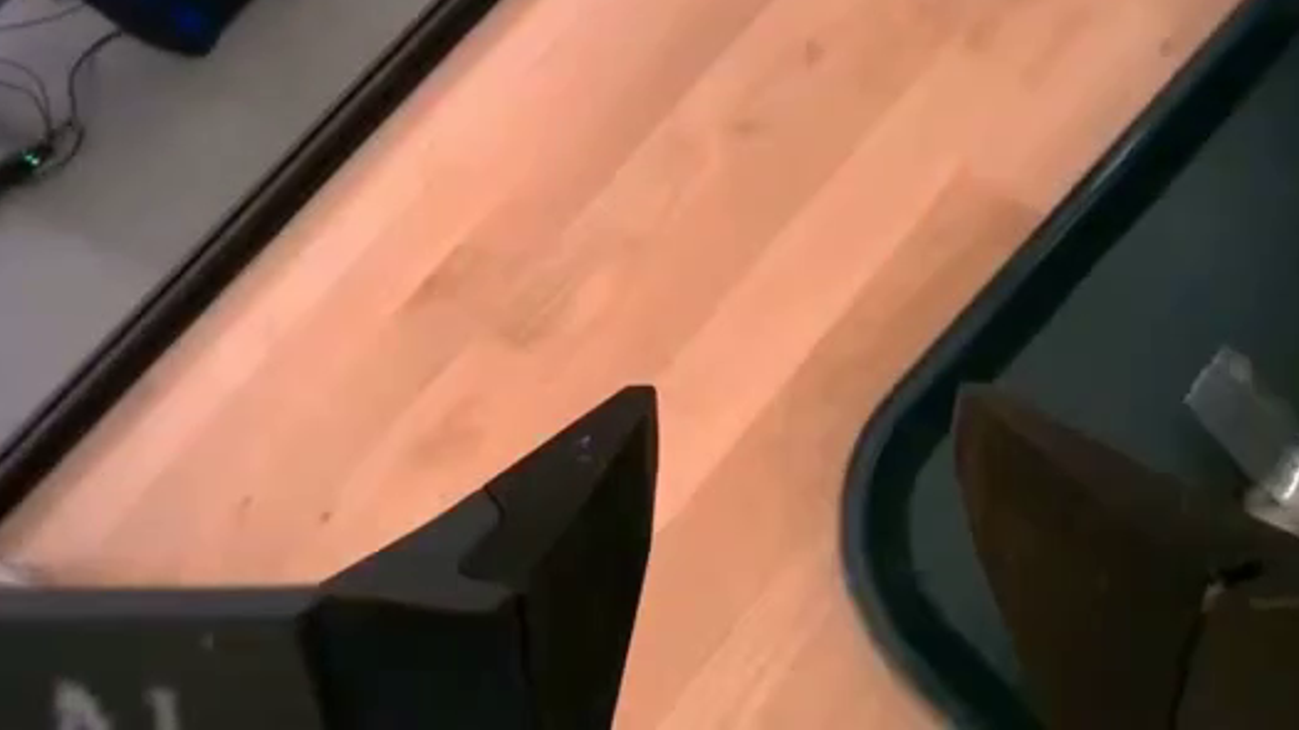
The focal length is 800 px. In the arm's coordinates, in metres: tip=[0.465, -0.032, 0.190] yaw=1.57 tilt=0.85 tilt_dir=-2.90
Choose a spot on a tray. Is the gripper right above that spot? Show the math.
Tray: pixel (1233, 238)
Where the gripper would land: (925, 587)
Gap right in the image ≈ 0.124 m
Gap up in the image ≈ 0.114 m
Image right, in the arm's axes = (cos(yaw), sin(yaw)) = (cos(1.57), sin(1.57)) = (0.001, 1.000)
Image up, in the arm's axes = (-sin(yaw), cos(yaw)) = (-1.000, 0.001)
Move = gap right × image right + gap up × image up = 0.124 × (0.001, 1.000) + 0.114 × (-1.000, 0.001) = (-0.114, 0.124) m
New position = tip + move = (0.465, -0.032) + (-0.114, 0.124) = (0.351, 0.092) m
Distance to move = √((-0.114)² + 0.124²) = 0.168 m
Lined up (within 0.02 m)? 0.168 ≥ 0.02, so no
